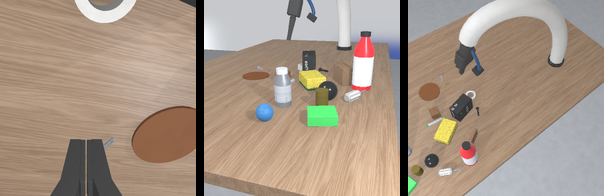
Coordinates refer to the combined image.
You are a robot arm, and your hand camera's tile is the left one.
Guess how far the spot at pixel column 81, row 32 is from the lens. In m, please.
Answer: 0.19 metres.
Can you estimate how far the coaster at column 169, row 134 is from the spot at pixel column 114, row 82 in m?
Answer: 0.11 metres.
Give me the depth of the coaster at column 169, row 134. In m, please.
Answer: 0.29 metres.
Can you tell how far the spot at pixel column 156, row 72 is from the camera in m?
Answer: 0.23 metres.
